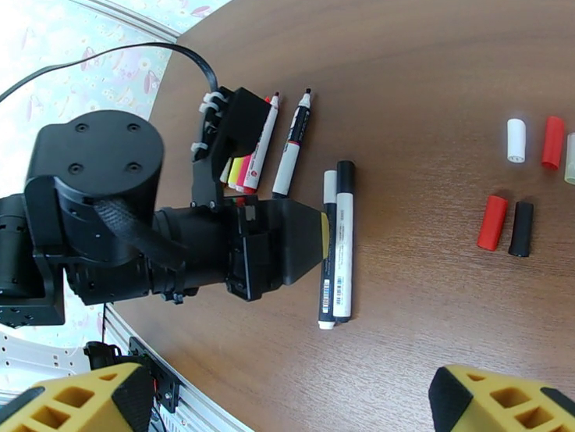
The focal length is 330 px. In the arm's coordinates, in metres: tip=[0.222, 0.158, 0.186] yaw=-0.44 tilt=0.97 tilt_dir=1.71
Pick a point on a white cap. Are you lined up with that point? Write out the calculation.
White cap: at (517, 137)
Spot straight below the gripper: (448, 331)
Gap right in the image ≈ 0.079 m
Gap up in the image ≈ 0.132 m
Image right, in the arm's axes = (cos(yaw), sin(yaw)) = (cos(-0.44), sin(-0.44)) = (0.905, -0.426)
Image up, in the arm's axes = (-sin(yaw), cos(yaw)) = (0.426, 0.905)
Move = gap right · image right + gap up · image up = 0.079 · (0.905, -0.426) + 0.132 · (0.426, 0.905) = (0.128, 0.086) m
New position = tip + move = (0.222, 0.158) + (0.128, 0.086) = (0.350, 0.244) m
Length of the move = √(0.128² + 0.086²) = 0.154 m
Lined up (within 0.02 m)? 0.154 ≥ 0.02, so no
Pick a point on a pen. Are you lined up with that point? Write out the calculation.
Pen: at (303, 112)
Spot straight below the gripper: (448, 331)
Gap right in the image ≈ -0.123 m
Gap up in the image ≈ 0.227 m
Image right, in the arm's axes = (cos(yaw), sin(yaw)) = (cos(-0.44), sin(-0.44)) = (0.905, -0.426)
Image up, in the arm's axes = (-sin(yaw), cos(yaw)) = (0.426, 0.905)
Move = gap right · image right + gap up · image up = -0.123 · (0.905, -0.426) + 0.227 · (0.426, 0.905) = (-0.015, 0.258) m
New position = tip + move = (0.222, 0.158) + (-0.015, 0.258) = (0.207, 0.416) m
Length of the move = √((-0.015)² + 0.258²) = 0.258 m
Lined up (within 0.02 m)? 0.258 ≥ 0.02, so no
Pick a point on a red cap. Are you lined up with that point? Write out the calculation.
Red cap: at (554, 136)
Spot straight below the gripper: (448, 331)
Gap right in the image ≈ 0.111 m
Gap up in the image ≈ 0.126 m
Image right, in the arm's axes = (cos(yaw), sin(yaw)) = (cos(-0.44), sin(-0.44)) = (0.905, -0.426)
Image up, in the arm's axes = (-sin(yaw), cos(yaw)) = (0.426, 0.905)
Move = gap right · image right + gap up · image up = 0.111 · (0.905, -0.426) + 0.126 · (0.426, 0.905) = (0.154, 0.067) m
New position = tip + move = (0.222, 0.158) + (0.154, 0.067) = (0.376, 0.225) m
Length of the move = √(0.154² + 0.067²) = 0.168 m
Lined up (within 0.02 m)? 0.168 ≥ 0.02, so no
